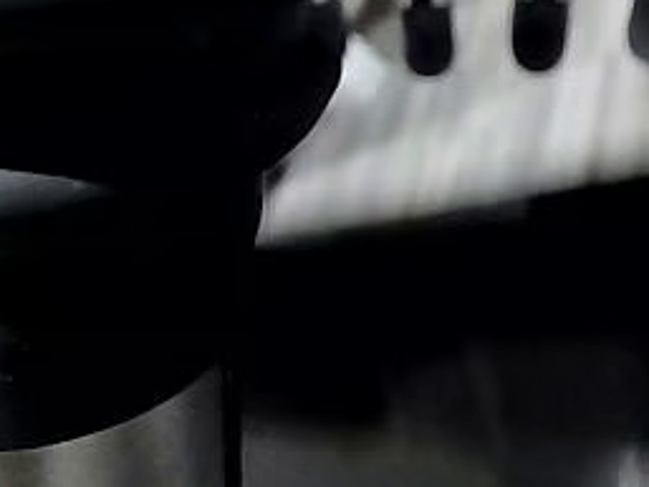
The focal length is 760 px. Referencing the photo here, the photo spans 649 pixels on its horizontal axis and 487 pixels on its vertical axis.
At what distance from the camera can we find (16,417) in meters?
0.074

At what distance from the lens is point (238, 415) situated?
0.311 feet

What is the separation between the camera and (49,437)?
76mm

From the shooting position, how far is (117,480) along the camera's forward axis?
8.1 cm

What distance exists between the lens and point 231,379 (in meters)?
0.088

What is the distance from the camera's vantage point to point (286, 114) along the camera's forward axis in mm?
70
